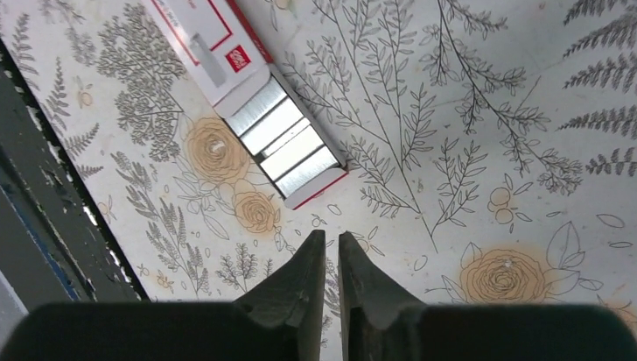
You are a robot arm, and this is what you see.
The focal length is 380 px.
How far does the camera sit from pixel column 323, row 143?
7.4 inches.
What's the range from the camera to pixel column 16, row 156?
10.6 inches.
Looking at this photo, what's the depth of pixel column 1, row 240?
11.7 inches.
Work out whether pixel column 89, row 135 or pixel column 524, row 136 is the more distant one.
Pixel column 89, row 135.
